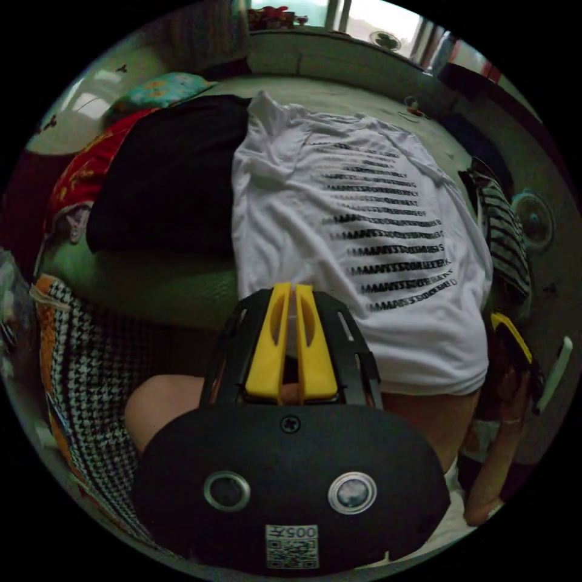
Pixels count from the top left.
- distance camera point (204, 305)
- 27.9 centimetres
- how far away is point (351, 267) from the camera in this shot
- 27.3 centimetres
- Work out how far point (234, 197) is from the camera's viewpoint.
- 24.9 centimetres
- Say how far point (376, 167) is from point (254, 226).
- 34.5 centimetres
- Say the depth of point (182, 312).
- 28.6 centimetres
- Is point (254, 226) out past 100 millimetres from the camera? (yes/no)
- yes
